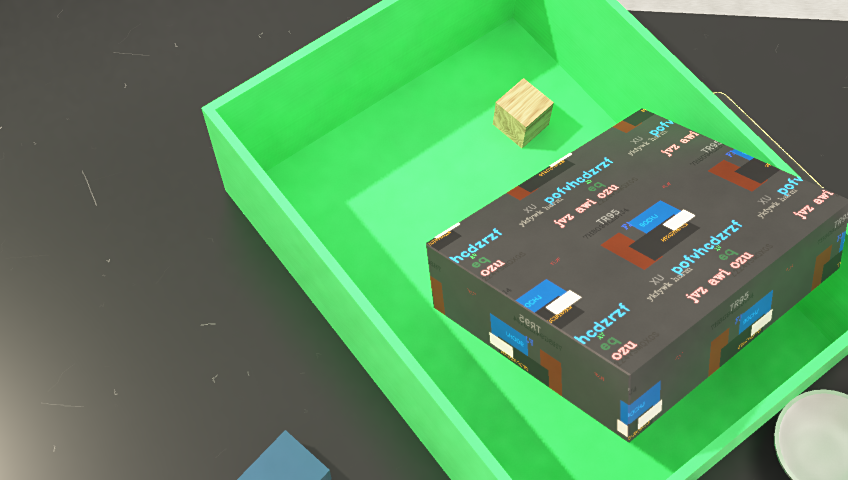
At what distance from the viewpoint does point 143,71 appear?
0.940 m

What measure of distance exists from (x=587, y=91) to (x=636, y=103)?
6.5 centimetres

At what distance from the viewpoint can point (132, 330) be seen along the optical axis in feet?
2.744

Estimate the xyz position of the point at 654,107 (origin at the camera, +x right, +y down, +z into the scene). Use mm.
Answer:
(179, -103, 860)

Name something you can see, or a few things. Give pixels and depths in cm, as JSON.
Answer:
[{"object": "box", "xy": [636, 266], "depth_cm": 69.2}]

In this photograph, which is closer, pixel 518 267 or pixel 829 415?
pixel 518 267

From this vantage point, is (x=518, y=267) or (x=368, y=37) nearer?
(x=518, y=267)

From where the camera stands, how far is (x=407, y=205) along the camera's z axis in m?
0.885

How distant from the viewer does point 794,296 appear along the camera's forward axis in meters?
0.726

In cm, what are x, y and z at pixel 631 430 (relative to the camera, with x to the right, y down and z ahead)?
(12.2, 11.2, 65.1)

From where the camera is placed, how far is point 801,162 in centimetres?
91.3

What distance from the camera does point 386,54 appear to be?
878 mm

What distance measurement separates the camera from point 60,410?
2.650ft

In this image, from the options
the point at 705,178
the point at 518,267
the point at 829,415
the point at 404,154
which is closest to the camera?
the point at 518,267

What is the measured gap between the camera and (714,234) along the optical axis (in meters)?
0.708

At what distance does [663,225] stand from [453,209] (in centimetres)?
21.1

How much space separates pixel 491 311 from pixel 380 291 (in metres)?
0.164

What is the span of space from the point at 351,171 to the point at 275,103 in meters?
0.099
